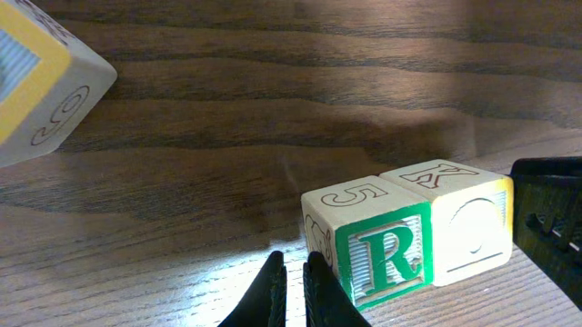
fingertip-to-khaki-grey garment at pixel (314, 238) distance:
No khaki-grey garment in this image.
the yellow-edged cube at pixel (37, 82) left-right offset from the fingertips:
4.5 centimetres left.
